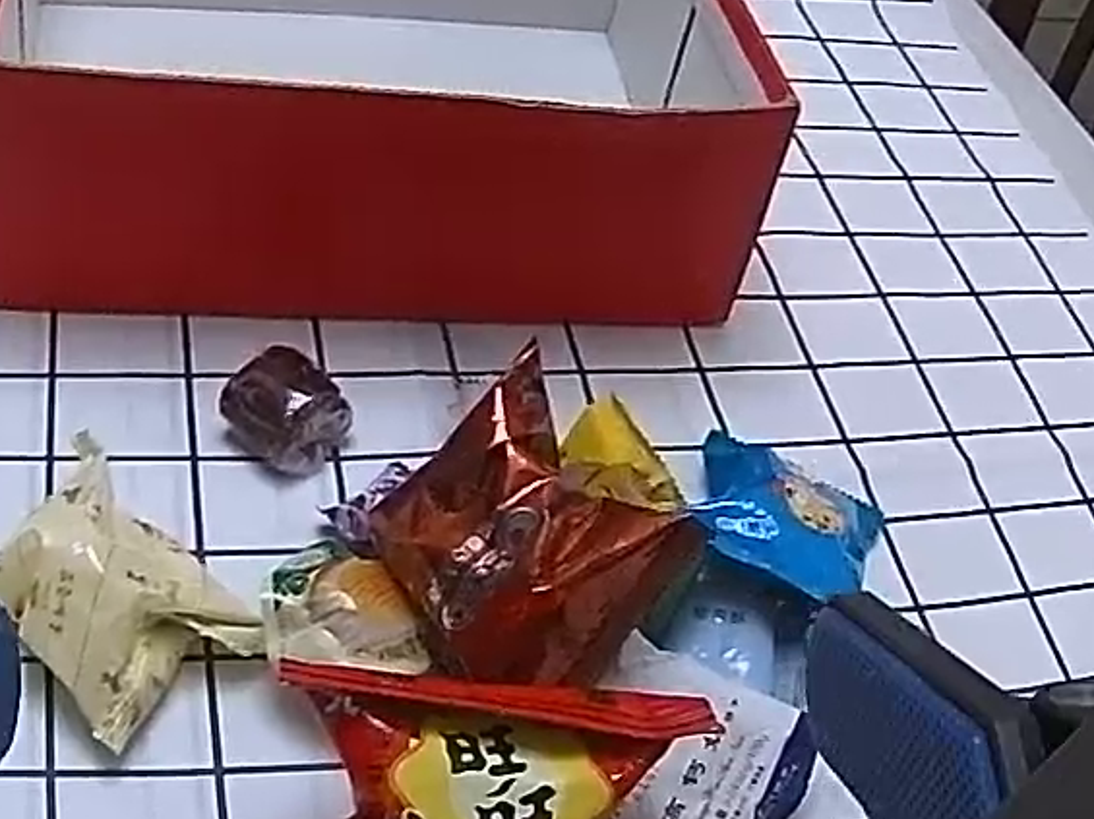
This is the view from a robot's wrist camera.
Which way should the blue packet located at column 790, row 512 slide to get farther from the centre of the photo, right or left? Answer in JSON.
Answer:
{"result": "right"}
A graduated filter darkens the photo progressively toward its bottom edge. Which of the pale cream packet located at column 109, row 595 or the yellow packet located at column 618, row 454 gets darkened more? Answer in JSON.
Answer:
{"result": "the pale cream packet"}
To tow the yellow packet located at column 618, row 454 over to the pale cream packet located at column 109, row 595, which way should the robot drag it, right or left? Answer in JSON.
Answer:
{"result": "left"}
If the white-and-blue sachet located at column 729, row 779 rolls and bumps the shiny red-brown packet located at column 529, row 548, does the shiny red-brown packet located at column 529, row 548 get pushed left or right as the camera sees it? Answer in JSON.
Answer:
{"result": "left"}
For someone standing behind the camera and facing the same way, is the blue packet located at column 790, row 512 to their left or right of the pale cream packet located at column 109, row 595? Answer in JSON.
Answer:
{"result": "right"}
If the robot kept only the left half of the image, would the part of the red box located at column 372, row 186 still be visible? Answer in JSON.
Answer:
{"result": "yes"}
